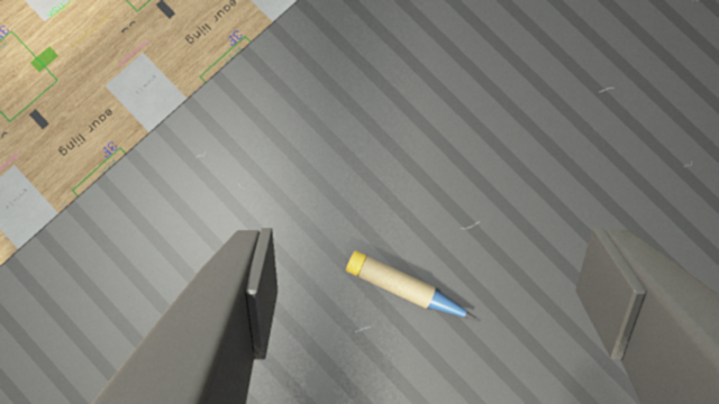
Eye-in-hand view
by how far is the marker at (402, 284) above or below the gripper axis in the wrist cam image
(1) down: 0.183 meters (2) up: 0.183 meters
(1) down: 0.183 meters
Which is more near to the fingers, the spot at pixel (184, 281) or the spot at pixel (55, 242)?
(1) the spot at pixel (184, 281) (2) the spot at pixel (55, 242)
(1) the spot at pixel (184, 281)
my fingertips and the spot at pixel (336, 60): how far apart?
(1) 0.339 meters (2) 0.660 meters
(1) 0.339 meters
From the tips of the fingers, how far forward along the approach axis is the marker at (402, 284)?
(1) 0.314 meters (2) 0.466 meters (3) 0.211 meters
(3) 0.211 meters
